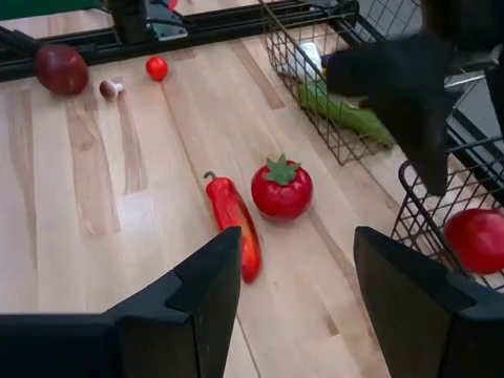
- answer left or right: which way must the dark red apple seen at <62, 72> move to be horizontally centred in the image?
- right
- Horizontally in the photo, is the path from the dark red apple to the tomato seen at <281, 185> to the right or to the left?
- right
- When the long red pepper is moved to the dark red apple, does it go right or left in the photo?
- left
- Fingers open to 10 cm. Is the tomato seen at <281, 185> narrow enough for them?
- yes
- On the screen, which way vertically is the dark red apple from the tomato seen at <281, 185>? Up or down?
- up
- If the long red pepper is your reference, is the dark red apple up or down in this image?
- up
